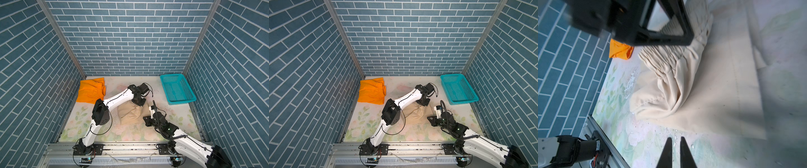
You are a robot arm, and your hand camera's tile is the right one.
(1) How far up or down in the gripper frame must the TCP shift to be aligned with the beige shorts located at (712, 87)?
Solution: up: 1.4 centimetres
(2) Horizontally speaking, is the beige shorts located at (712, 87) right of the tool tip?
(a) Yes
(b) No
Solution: (a)
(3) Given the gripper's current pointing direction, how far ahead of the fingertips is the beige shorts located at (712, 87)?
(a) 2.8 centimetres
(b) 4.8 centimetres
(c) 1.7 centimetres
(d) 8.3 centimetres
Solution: (d)
